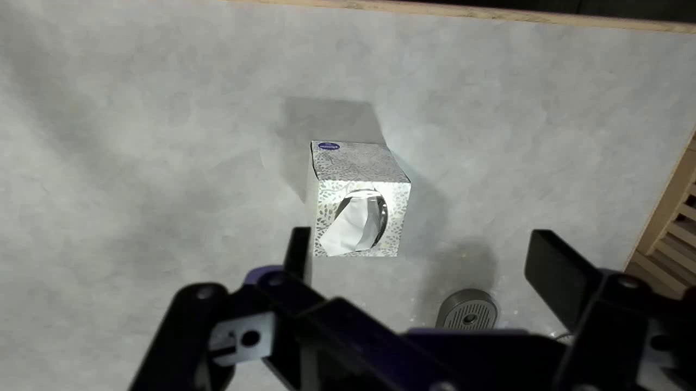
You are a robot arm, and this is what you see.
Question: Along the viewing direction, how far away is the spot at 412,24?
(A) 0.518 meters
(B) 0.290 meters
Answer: (A)

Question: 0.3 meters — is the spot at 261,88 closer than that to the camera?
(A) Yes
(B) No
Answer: (B)

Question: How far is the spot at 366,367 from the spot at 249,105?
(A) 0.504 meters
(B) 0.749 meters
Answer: (A)

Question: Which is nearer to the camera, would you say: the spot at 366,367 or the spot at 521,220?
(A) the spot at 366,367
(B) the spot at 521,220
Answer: (A)

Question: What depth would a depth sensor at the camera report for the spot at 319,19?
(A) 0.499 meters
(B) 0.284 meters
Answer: (A)

